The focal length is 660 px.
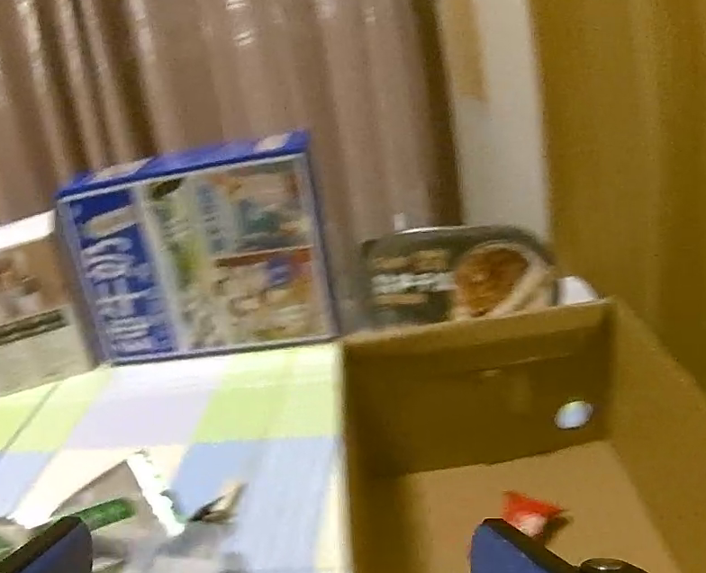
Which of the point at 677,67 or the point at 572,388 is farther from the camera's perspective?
the point at 677,67

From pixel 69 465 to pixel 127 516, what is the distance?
15.5 cm

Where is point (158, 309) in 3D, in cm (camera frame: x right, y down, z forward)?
(-21.8, 2.4, 73.8)

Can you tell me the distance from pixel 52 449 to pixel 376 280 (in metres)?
0.375

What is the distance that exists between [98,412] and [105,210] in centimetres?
21.9

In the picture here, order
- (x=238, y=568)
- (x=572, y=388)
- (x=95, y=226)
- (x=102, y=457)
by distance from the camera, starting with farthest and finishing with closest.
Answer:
(x=95, y=226), (x=102, y=457), (x=572, y=388), (x=238, y=568)

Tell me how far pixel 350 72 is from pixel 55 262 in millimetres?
981

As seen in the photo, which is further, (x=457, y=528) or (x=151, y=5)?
(x=151, y=5)

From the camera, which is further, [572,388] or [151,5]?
[151,5]

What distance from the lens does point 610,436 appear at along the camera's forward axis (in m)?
0.513

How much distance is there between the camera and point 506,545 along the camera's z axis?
0.108 metres

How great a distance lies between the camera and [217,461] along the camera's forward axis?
1.892ft

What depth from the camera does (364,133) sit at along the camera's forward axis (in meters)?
1.559

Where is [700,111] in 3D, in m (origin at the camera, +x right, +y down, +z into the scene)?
(0.433, -0.226, 0.743)

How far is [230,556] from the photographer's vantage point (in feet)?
1.522

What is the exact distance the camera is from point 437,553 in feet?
1.441

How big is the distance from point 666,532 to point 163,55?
1460 millimetres

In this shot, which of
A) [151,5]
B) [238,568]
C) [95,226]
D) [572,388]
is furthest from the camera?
[151,5]

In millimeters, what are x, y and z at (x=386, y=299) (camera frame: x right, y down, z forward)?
(35, 14, 696)

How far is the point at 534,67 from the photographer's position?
74.4 centimetres

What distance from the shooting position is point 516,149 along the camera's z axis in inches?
36.63

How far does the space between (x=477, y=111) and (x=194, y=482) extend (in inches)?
34.35

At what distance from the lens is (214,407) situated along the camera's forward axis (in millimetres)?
661
